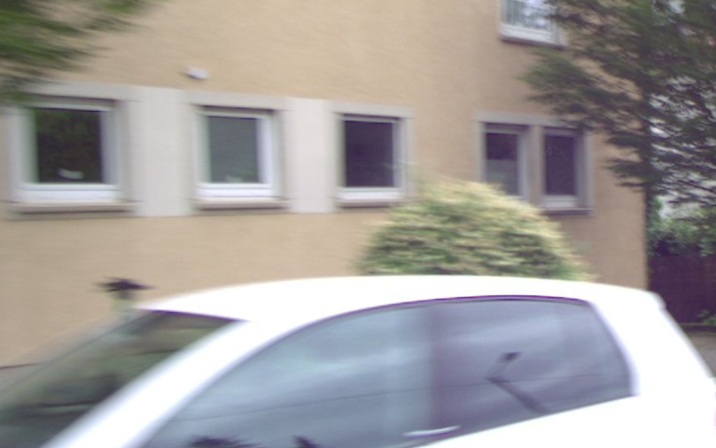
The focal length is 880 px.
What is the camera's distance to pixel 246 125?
395 inches

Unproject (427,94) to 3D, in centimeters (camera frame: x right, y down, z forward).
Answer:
(84, -149, 1061)

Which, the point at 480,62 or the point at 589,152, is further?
the point at 589,152

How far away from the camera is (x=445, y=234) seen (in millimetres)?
5580

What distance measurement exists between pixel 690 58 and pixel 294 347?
566 cm

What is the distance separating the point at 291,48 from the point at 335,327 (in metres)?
7.12

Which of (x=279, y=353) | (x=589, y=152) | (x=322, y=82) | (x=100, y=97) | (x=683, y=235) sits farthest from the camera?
(x=683, y=235)

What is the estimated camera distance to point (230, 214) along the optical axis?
9.30 meters

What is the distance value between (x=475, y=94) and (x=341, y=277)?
8.27 metres

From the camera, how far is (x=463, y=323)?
291 cm

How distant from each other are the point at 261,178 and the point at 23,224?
2328mm

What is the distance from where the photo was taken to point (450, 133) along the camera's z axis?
35.5ft

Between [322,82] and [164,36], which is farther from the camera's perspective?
[322,82]

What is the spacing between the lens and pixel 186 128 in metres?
9.08

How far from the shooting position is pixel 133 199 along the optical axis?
8.78 meters

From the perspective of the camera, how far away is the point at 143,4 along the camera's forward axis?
16.1 feet

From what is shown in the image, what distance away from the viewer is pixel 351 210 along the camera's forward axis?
10.0 meters

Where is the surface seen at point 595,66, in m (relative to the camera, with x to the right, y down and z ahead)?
(2.69, -1.74, 9.77)

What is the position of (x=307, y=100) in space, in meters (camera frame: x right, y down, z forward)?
(-0.52, -1.28, 9.78)

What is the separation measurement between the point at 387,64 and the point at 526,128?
2.36 metres

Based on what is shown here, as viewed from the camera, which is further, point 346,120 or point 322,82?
point 346,120

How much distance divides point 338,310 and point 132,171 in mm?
6450

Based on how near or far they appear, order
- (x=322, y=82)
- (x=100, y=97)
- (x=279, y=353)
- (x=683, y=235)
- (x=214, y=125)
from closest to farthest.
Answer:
(x=279, y=353) → (x=100, y=97) → (x=322, y=82) → (x=214, y=125) → (x=683, y=235)
